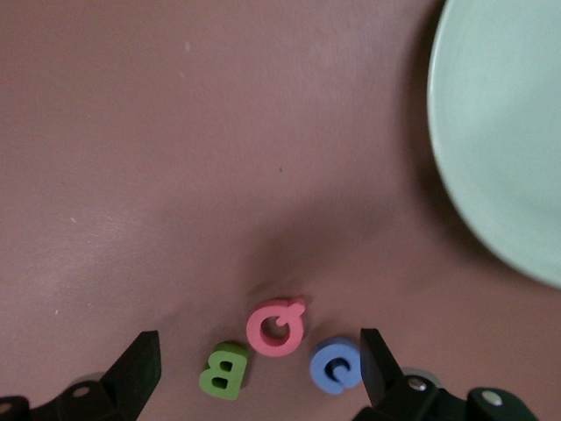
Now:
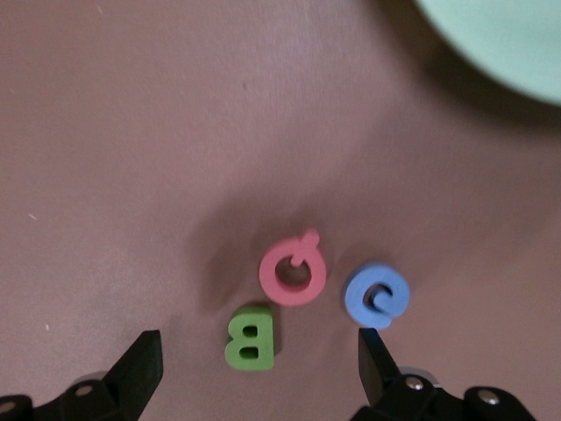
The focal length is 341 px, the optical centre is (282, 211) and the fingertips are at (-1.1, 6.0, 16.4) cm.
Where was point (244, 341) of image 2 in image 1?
[218, 372]
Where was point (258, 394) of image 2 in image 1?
[215, 416]
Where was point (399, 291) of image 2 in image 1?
[356, 369]
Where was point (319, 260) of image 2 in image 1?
[299, 326]
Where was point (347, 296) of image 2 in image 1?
[313, 360]
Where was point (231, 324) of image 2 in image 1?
[212, 355]
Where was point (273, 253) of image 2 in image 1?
[264, 310]
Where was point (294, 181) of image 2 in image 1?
[298, 256]
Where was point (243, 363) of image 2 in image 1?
[212, 389]
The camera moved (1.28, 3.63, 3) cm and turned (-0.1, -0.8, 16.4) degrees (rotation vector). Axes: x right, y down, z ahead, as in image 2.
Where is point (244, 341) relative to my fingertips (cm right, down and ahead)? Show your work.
Same point in image 1: (218, 372)
Lens distortion: small
Without the rotation = (218, 372) rotated by (0.1, 0.8, -16.4) degrees = (271, 382)
Disparity in y = 382 - 341 = 41 px
Pixels from centre = 382 - 211 = 171 px
Depth = (focal length × move down - pixels from centre × move ahead) / disparity = (341 × 3.63 - 171 × 3) / 41 = (1237.83 - 513) / 41 = 724.83 / 41 = 17.7 cm
Right of the camera = (x - centre x) × depth / focal length = (244 - 282) × 17.7 / 341 = -2.0 cm
Down from the camera = (y - centre y) × depth / focal length = (341 - 211) × 17.7 / 341 = 6.7 cm
From the fingertips = (right, down, depth) - fingertips = (-2.0, 6.7, 17.7) - (-1.1, 6.0, 16.4) = (-0.9, 0.7, 1.3) cm
Between the fingers? maybe
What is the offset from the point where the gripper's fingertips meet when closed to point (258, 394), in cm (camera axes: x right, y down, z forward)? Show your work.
Same point in image 1: (215, 416)
Lens distortion: small
Without the rotation = (215, 416) rotated by (0.1, 0.8, -16.4) degrees = (280, 425)
Disparity in y = 425 - 394 = 31 px
Pixels from centre = 425 - 211 = 214 px
Depth = (focal length × move down - pixels from centre × move ahead) / disparity = (341 × 3.63 - 214 × 3) / 31 = (1237.83 - 642) / 31 = 595.83 / 31 = 19.2 cm
Right of the camera = (x - centre x) × depth / focal length = (258 - 282) × 19.2 / 341 = -1.4 cm
Down from the camera = (y - centre y) × depth / focal length = (394 - 211) × 19.2 / 341 = 10.3 cm
From the fingertips = (right, down, depth) - fingertips = (-1.4, 10.3, 19.2) - (-1.1, 6.0, 16.4) = (-0.3, 4.3, 2.8) cm
Between the fingers? no
